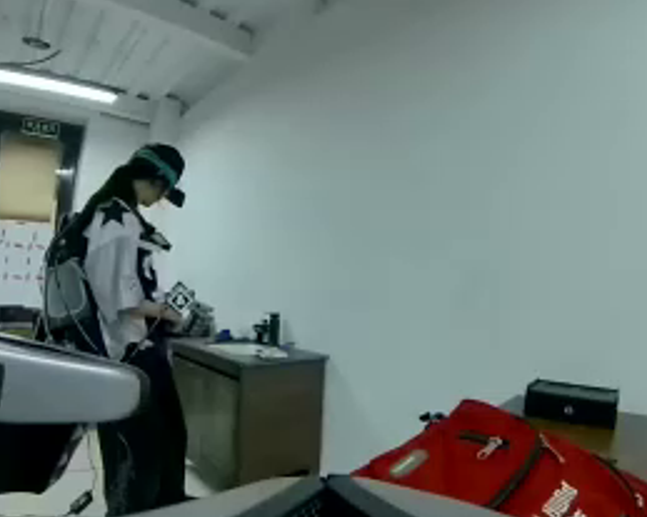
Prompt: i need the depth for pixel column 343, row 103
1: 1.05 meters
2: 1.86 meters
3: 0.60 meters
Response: 2

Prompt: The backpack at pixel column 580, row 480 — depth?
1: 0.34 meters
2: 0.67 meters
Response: 1

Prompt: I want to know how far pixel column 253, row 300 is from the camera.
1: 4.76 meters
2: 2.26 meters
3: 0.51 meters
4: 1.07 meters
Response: 2

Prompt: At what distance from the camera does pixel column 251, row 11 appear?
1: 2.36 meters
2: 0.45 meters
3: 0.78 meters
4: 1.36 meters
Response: 1

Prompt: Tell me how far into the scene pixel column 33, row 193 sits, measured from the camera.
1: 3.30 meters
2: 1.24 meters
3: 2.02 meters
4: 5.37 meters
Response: 1

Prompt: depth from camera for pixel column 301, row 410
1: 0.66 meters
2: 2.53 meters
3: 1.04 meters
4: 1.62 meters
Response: 4

